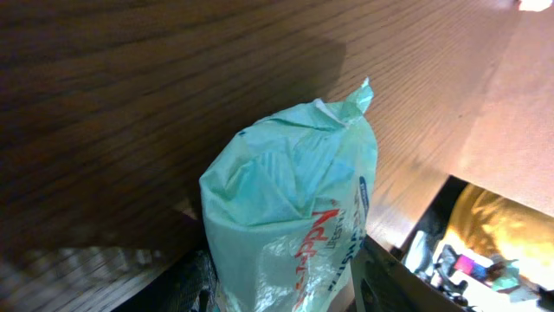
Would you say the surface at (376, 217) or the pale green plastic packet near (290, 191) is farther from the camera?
Probably the surface at (376, 217).
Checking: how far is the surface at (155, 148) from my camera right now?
Its depth is about 6.9cm.
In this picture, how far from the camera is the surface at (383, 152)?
Roughly 20.2cm.
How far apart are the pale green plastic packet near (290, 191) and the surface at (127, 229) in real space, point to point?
Estimated: 4.3cm.
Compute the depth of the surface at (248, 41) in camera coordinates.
7.7cm or so.
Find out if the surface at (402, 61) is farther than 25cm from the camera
no
